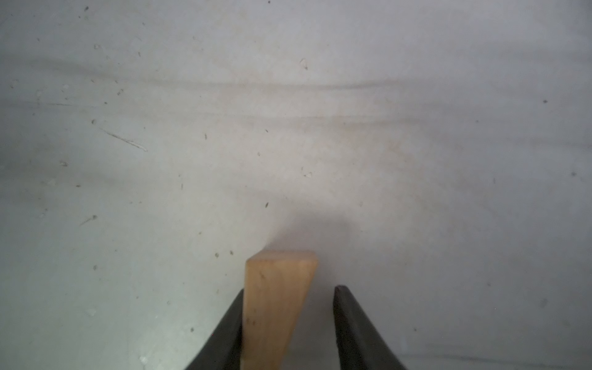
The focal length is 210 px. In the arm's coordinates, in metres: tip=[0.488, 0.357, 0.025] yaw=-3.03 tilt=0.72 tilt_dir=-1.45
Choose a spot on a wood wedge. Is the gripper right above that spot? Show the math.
Wood wedge: pixel (275, 313)
Spot straight below the gripper: (293, 300)
Offset right in the image ≈ -0.007 m
Offset up in the image ≈ 0.003 m
Image right, in the arm's axes = (cos(yaw), sin(yaw)) = (cos(-3.03), sin(-3.03)) = (-0.994, -0.111)
Image up, in the arm's axes = (-sin(yaw), cos(yaw)) = (0.111, -0.994)
Move = offset right · image right + offset up · image up = -0.007 · (-0.994, -0.111) + 0.003 · (0.111, -0.994) = (0.007, -0.002) m
New position = tip + move = (0.488, 0.357) + (0.007, -0.002) = (0.495, 0.355) m
Distance to move = √(0.007² + (-0.002)²) = 0.007 m
Lined up (within 0.02 m)? 0.007 < 0.02, so yes
